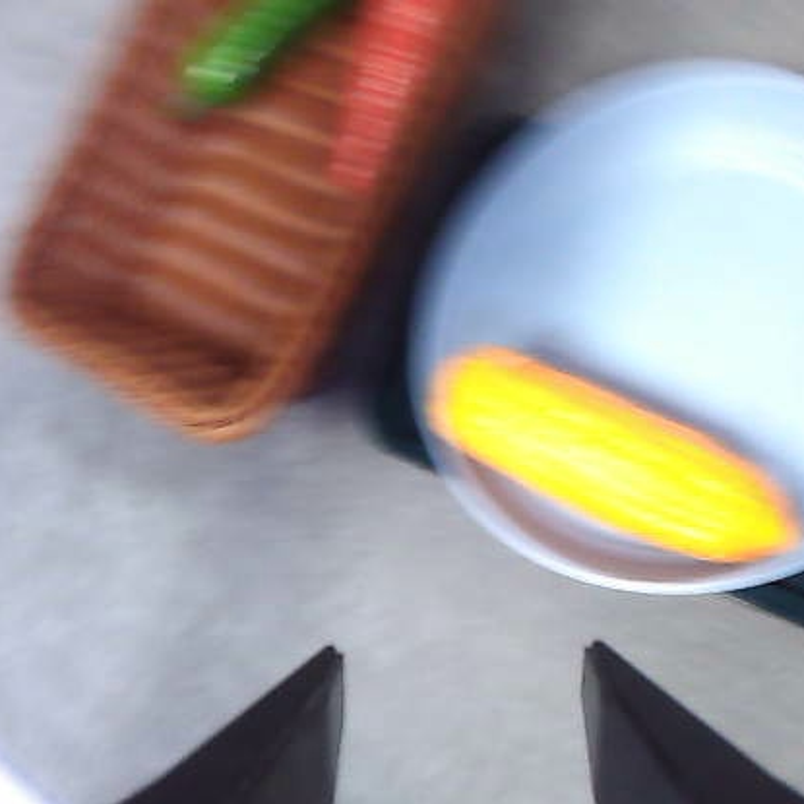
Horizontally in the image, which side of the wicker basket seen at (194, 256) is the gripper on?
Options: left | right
right

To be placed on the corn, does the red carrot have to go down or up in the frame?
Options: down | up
down

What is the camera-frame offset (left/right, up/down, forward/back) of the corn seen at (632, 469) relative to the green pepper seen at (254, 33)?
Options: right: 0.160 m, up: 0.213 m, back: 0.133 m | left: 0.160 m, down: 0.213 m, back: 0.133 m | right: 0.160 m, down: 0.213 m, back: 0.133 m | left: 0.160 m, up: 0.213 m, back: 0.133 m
right: 0.160 m, down: 0.213 m, back: 0.133 m

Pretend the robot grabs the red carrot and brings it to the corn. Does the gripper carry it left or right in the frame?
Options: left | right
right

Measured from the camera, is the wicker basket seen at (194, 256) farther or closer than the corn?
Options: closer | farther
farther

